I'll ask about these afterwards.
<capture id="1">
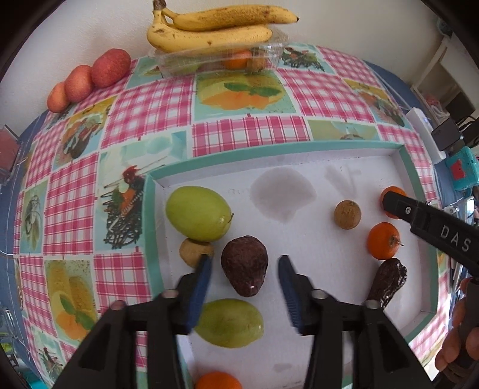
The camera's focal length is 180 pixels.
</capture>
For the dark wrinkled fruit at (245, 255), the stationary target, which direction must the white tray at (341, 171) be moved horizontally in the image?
left
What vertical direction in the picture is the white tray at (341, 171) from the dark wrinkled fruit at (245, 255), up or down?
up
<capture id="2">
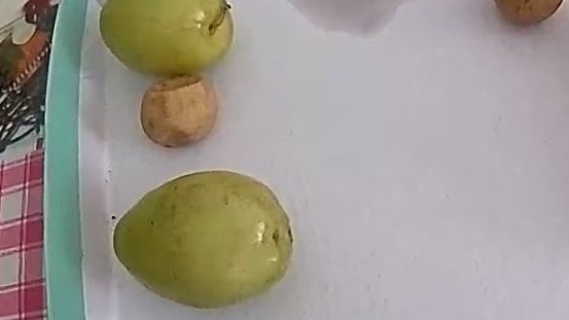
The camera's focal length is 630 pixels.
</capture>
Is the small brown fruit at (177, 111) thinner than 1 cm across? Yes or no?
No.
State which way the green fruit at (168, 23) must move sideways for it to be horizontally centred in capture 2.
right
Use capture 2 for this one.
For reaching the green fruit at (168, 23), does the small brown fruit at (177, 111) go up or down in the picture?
up
